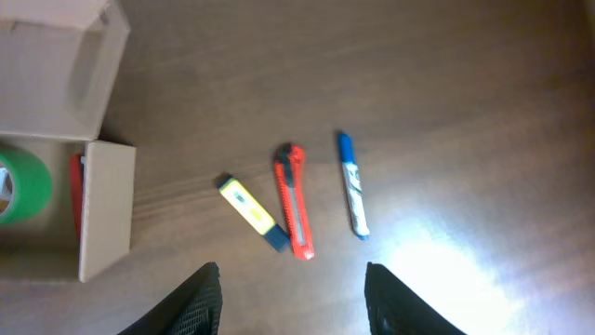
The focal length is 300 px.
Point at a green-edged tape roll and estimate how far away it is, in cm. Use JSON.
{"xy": [28, 170], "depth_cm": 33.8}
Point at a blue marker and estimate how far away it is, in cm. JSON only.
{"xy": [346, 147], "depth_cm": 39.4}
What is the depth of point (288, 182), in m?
0.388
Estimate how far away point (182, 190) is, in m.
0.387
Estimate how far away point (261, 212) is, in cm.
38.2
